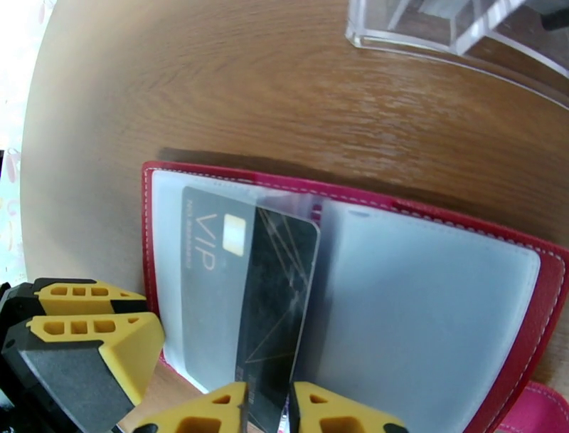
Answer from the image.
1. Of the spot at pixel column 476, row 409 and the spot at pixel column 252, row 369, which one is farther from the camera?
The spot at pixel column 252, row 369.
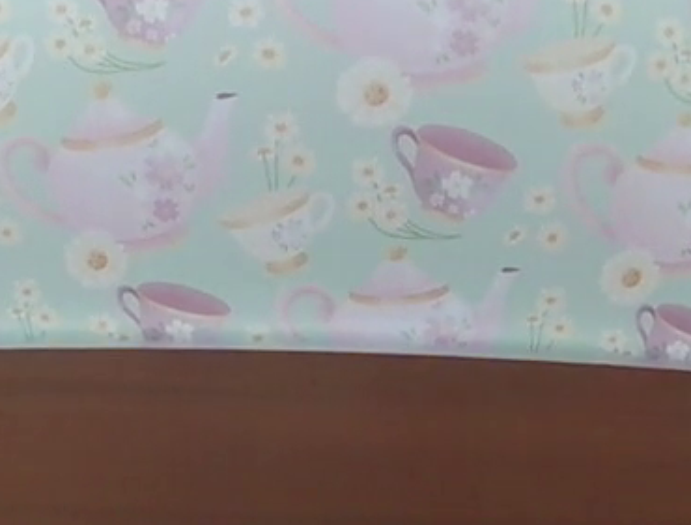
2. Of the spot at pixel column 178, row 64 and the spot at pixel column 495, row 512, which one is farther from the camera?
The spot at pixel column 178, row 64.
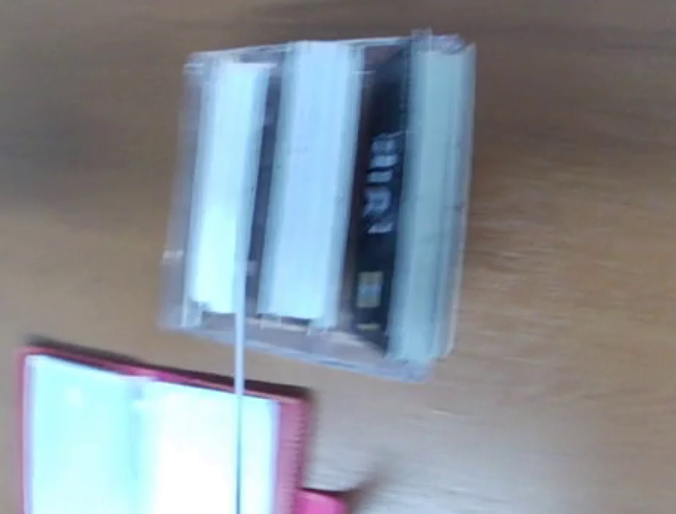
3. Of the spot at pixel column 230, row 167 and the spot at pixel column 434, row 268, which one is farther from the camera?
The spot at pixel column 230, row 167.
